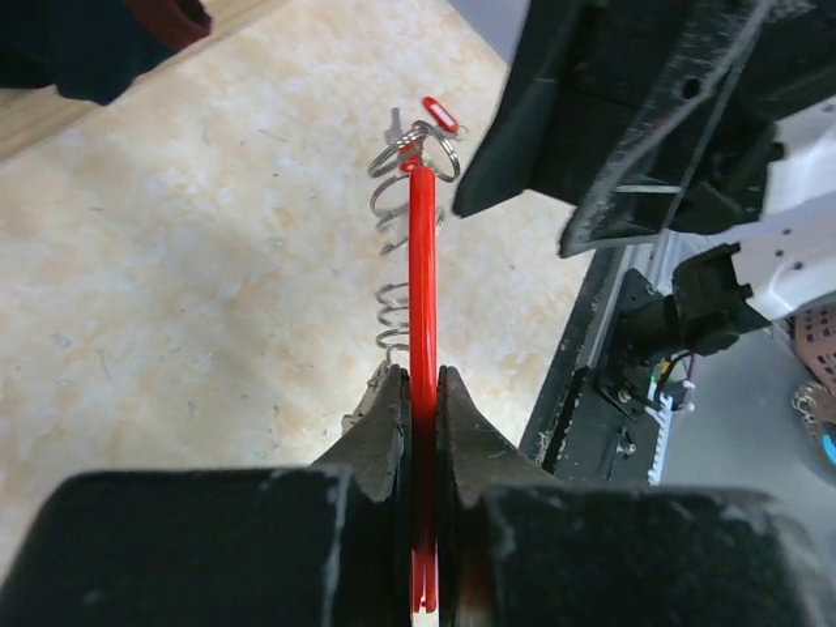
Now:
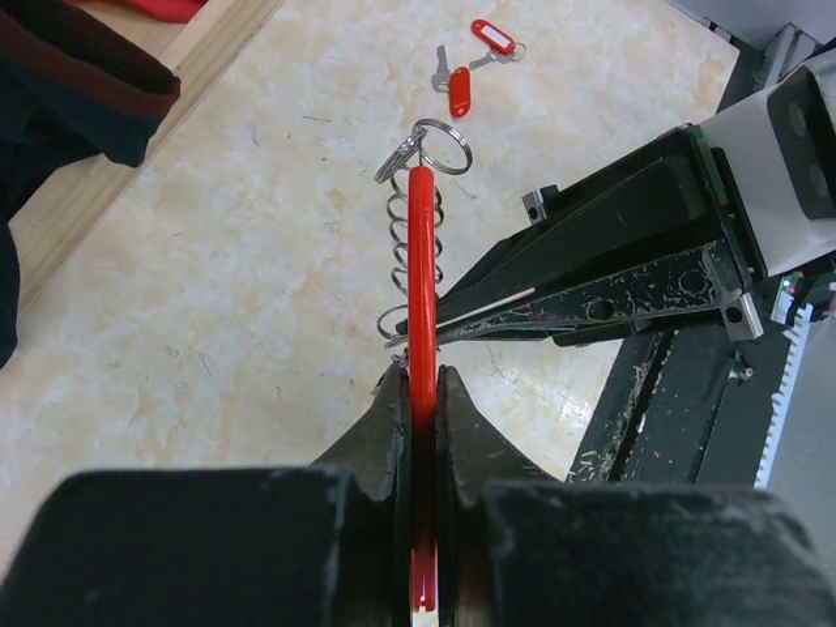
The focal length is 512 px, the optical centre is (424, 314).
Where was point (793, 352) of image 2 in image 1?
[661, 435]
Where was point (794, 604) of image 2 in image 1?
on the gripper
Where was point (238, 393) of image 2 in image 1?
[140, 404]
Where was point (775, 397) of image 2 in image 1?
[650, 474]
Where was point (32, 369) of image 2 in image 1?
out of view
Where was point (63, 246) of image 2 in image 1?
out of view
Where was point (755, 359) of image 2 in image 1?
[636, 437]
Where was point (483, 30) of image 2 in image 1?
[433, 107]
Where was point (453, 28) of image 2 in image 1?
[408, 97]
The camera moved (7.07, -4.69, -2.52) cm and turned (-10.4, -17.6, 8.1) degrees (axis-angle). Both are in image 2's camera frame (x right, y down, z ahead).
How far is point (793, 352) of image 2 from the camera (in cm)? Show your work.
Match in image 1: (661, 435)
Lens distortion: small
Without the rotation = (661, 435) rotated by (10.4, 17.6, -8.1) degrees = (895, 302)
Shift in x = 895 - 793 = 102 px
Pixels from centre = 895 - 424 = 471 px
Depth = (focal length × move right - pixels from centre × move ahead) / shift = (512 × 7.07 - 471 × (-2.52)) / 102 = (3619.84 - (-1186.92)) / 102 = 4806.76 / 102 = 47.1 cm
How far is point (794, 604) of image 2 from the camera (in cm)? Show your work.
Match in image 1: it moves with the camera, so can't triangulate
Depth ≈ 2.9 cm
